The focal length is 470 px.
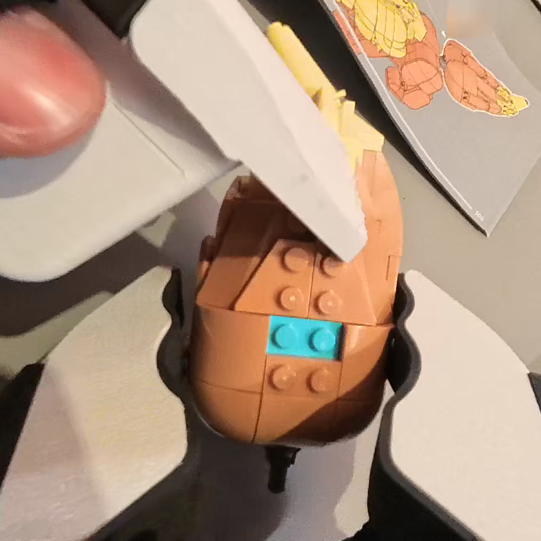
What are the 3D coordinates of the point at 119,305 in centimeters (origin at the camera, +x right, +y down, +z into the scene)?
(-3.4, 0.8, 10.8)

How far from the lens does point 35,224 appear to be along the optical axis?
8.2 cm

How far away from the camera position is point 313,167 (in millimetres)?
81

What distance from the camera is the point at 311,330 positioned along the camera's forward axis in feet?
0.325

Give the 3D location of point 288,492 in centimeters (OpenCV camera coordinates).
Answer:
(0.6, 7.4, 15.1)

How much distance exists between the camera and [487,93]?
0.885 ft

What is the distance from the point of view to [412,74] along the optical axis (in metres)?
0.238

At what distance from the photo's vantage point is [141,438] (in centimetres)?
7.5

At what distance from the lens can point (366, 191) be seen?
10.8 cm

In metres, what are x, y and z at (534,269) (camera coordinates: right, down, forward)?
(0.134, 0.000, 0.234)

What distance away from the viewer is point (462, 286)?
8.41 inches

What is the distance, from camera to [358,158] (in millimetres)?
108
